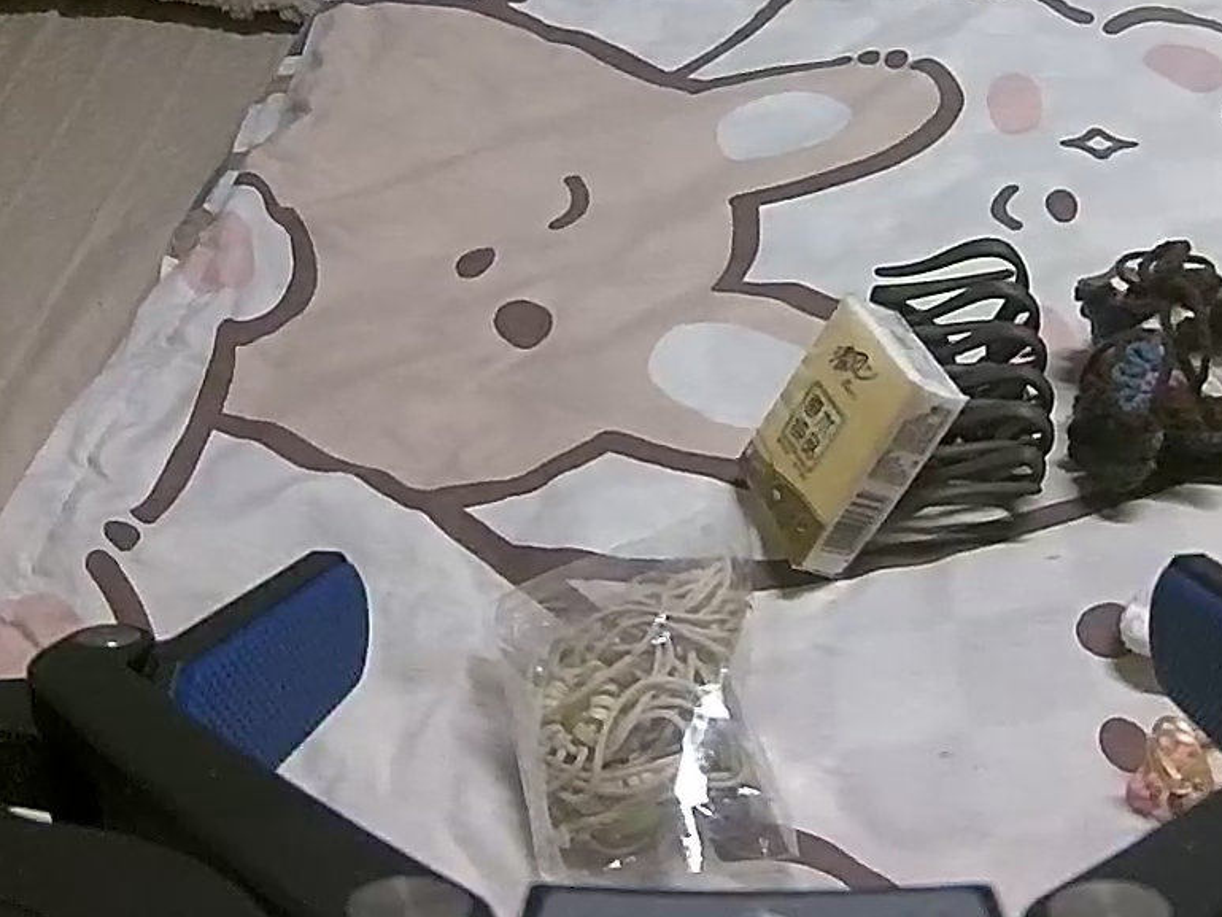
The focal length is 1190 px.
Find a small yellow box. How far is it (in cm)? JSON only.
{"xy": [871, 401], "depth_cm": 36.2}
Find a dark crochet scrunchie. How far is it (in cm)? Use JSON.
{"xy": [1189, 379], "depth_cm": 38.5}
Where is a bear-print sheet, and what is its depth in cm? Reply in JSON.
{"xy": [483, 321], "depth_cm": 48.7}
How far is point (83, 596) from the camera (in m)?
0.353
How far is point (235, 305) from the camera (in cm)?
47.3
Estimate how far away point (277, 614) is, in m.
0.111
